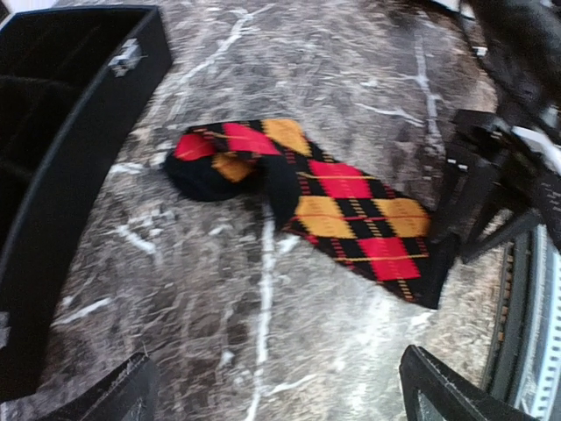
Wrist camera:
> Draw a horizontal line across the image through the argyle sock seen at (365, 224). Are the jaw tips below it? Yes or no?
Yes.
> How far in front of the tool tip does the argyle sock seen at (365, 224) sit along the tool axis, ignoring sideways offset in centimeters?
14.3 centimetres.
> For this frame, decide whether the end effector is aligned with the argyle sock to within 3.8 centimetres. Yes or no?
No.
